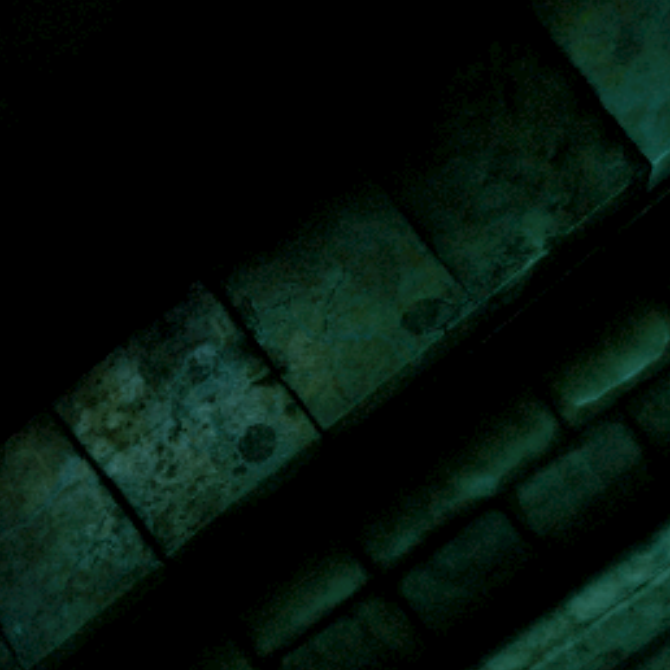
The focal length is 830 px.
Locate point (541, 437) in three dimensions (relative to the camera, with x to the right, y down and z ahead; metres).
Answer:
(0.37, 0.18, 1.45)

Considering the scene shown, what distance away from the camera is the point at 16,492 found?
1.54m

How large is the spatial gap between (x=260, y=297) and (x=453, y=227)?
35 centimetres

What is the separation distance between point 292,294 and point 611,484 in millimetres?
649

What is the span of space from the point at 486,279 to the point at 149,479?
0.68 metres

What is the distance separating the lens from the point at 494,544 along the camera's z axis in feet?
4.73

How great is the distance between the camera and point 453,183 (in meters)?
1.44

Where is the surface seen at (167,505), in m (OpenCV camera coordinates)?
(-0.29, 0.30, 1.46)

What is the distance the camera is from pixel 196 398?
1486 millimetres

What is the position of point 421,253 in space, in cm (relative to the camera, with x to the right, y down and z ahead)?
(15, -13, 143)

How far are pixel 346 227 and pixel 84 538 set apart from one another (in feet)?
2.34

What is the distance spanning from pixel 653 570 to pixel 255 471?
27.9 inches

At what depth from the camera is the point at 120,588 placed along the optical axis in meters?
1.46

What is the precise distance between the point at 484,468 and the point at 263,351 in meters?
0.44

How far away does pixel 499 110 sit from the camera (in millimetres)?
1444

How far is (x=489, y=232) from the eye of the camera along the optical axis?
1.41m

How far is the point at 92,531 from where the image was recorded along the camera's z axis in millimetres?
1491

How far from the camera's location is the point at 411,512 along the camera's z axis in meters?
1.49
